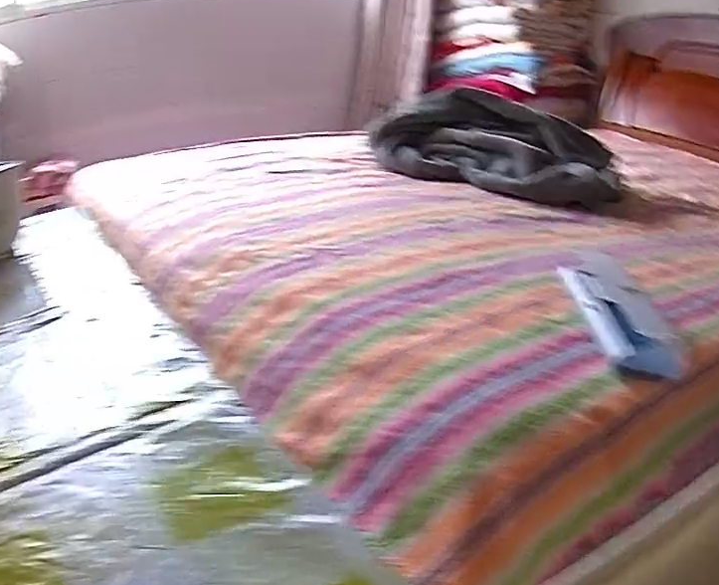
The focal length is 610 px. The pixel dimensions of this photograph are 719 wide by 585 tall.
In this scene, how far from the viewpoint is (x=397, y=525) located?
289 millimetres

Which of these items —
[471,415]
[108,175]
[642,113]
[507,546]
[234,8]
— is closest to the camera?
[507,546]

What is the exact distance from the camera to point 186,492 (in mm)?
278

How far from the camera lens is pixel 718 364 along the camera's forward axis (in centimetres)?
42.0

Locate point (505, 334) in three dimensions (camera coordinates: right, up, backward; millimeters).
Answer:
(103, -28, -426)

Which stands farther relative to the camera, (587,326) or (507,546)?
(587,326)

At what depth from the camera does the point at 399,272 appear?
538 mm

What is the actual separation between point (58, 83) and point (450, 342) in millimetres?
2464

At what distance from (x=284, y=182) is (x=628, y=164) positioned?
1016 mm

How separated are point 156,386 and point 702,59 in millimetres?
2431

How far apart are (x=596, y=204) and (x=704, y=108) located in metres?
1.603

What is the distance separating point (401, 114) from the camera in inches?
42.53

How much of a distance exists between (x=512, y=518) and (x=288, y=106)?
2.802 meters

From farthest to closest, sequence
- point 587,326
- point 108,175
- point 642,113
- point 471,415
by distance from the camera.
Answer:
point 642,113 > point 108,175 > point 587,326 > point 471,415

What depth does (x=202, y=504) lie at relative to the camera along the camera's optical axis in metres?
0.271

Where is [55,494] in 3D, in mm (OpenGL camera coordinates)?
(-160, -95, -276)

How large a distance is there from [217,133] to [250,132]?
0.160 m

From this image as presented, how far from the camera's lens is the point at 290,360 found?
434 millimetres

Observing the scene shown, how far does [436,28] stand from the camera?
277.3 cm

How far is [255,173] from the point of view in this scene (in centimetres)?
103.8

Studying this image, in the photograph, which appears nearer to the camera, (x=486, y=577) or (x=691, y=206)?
(x=486, y=577)

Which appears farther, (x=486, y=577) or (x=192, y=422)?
(x=192, y=422)

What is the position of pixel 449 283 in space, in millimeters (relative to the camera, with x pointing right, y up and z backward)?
(75, 9, -516)
